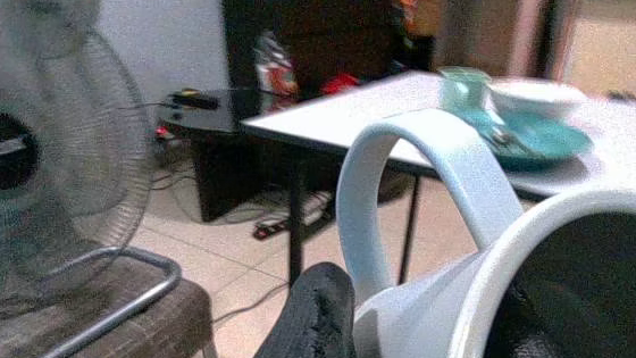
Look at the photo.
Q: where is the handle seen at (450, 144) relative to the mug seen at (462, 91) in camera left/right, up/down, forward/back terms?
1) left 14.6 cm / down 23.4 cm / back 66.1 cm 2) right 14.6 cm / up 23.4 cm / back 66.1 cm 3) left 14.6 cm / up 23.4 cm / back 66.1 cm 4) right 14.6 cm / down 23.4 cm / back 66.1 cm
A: 1
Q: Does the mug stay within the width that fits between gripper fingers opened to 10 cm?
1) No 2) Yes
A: 2
